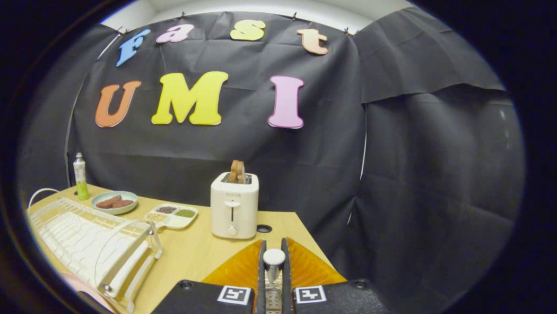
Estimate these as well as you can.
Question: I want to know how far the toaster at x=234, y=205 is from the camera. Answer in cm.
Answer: Around 35.9 cm.

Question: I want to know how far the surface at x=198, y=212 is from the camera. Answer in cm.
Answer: Around 51.9 cm.

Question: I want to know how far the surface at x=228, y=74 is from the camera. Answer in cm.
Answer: Around 70.9 cm.

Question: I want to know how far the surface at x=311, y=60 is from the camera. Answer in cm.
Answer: Around 78.5 cm.

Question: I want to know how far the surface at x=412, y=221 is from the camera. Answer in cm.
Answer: Around 42.8 cm.

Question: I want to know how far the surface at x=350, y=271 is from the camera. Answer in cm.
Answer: Around 63.6 cm.

